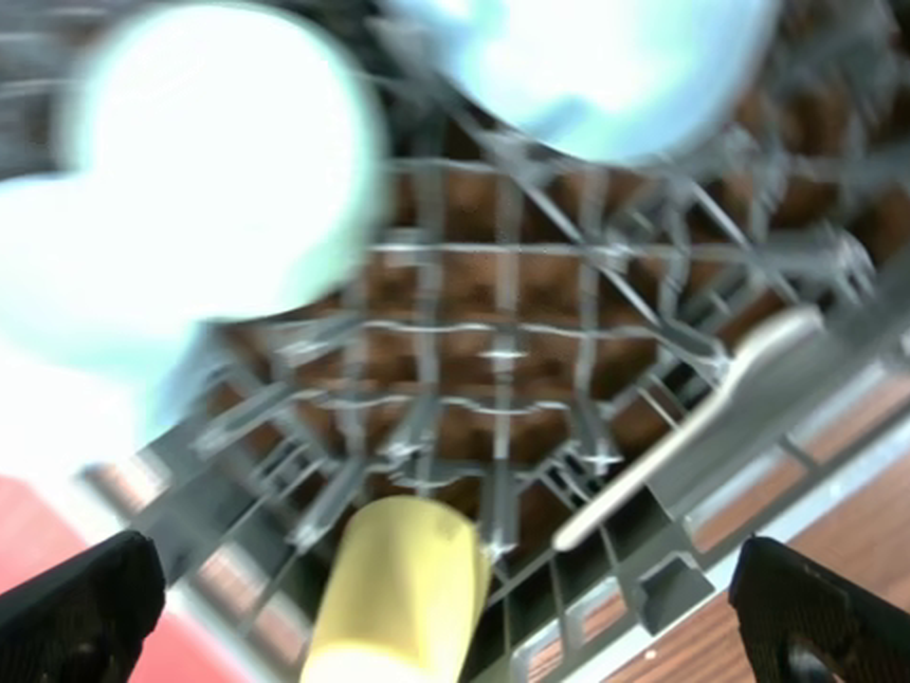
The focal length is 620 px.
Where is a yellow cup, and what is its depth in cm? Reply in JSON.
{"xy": [404, 596], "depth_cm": 24.4}
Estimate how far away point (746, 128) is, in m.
0.27
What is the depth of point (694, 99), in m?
0.17
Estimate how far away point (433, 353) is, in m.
0.31
